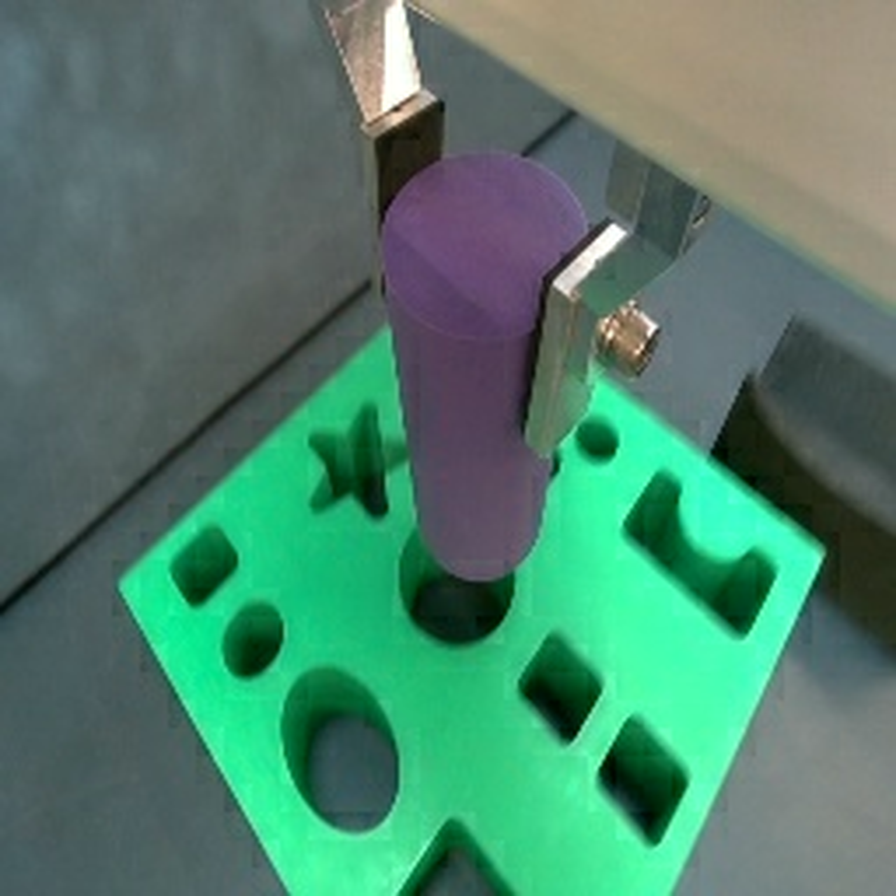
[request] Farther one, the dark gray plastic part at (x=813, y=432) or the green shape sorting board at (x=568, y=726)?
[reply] the dark gray plastic part
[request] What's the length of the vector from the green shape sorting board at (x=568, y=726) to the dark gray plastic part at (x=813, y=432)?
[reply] 21.2cm
